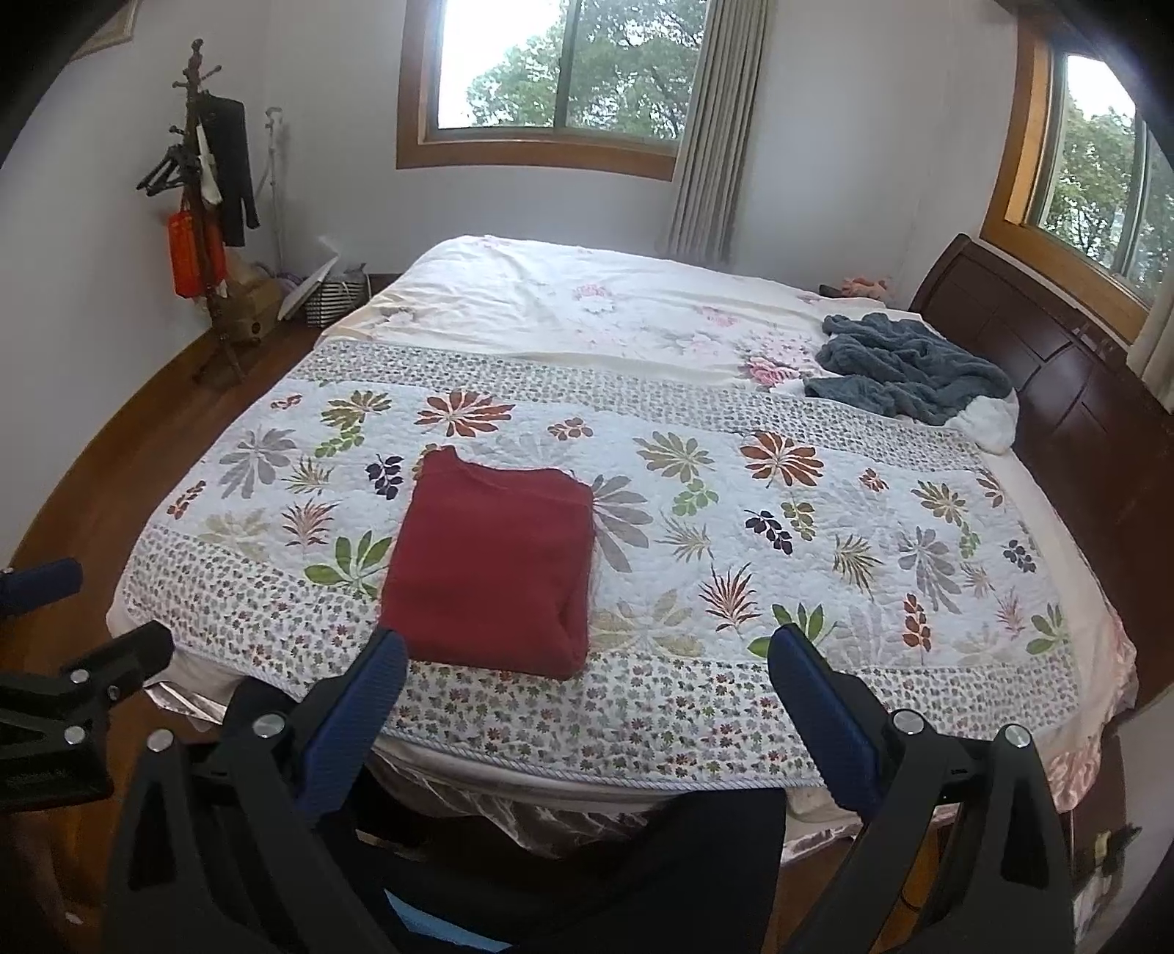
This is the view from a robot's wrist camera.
How far from the leaf-patterned quilt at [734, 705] is the dark red garment at [494, 569] (millimetres)? Format: JSON
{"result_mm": 331}
The dark red garment width (millimetres)? Format: JSON
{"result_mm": 251}
How far from the camera would you say the crumpled grey-blue blanket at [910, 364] is (millimetres)? Format: JSON
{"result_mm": 1077}
